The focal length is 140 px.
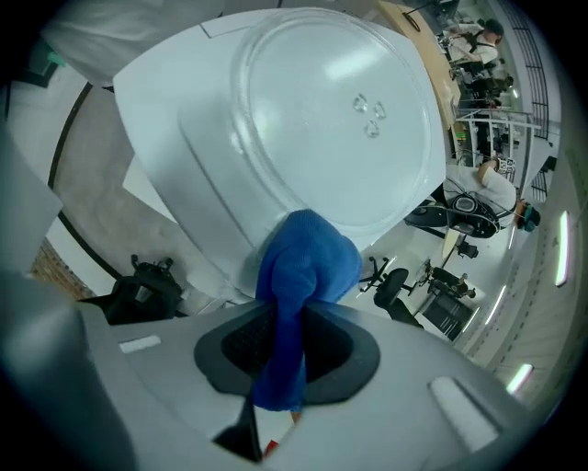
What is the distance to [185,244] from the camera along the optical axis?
3.343ft

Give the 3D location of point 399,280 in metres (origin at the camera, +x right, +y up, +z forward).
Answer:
(1.356, -0.637, 1.455)

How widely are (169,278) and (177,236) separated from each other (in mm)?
375

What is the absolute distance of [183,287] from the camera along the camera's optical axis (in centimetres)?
108.9

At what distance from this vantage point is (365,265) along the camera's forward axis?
1782 mm

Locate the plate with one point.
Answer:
[339,110]

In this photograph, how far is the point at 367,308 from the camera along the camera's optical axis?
2.225 meters

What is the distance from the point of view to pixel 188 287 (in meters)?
1.106

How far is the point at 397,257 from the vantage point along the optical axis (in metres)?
2.046

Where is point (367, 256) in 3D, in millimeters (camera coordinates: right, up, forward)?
(1027, -356, 1739)

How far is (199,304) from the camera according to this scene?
1.170 metres

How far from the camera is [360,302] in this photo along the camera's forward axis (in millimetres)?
2056

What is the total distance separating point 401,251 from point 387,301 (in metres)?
1.103

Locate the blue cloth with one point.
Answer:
(302, 267)
